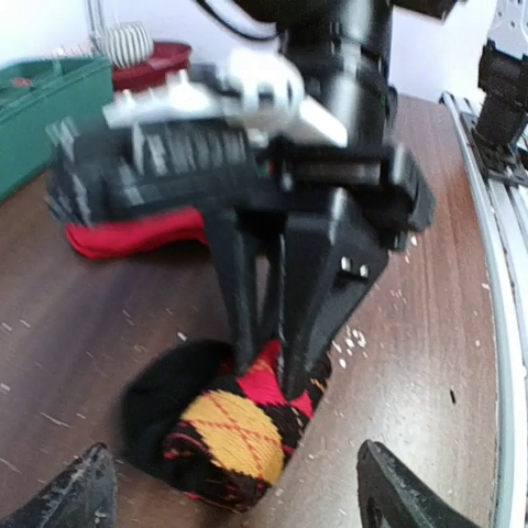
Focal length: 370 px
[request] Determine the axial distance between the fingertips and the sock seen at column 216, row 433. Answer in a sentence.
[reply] The forward distance from the fingertips along the tool axis to the sock seen at column 216, row 433 is 0.026 m.
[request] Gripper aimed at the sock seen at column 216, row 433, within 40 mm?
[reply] yes
